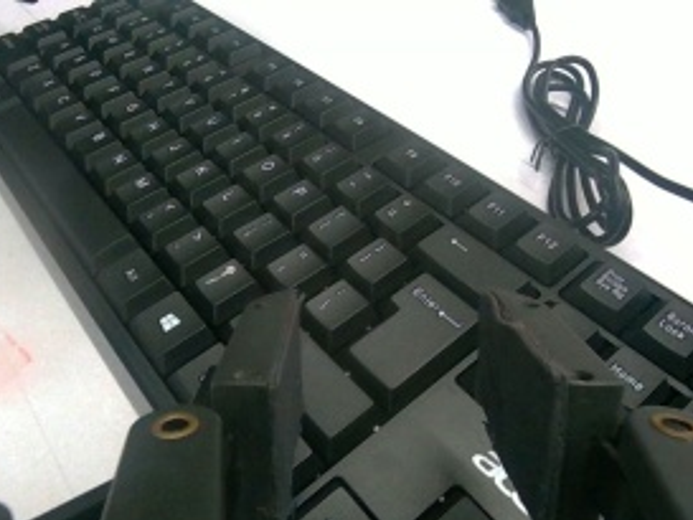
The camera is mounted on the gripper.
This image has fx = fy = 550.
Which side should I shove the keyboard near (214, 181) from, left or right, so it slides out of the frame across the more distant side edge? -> left
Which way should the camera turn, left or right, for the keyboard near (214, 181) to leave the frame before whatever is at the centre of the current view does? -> right
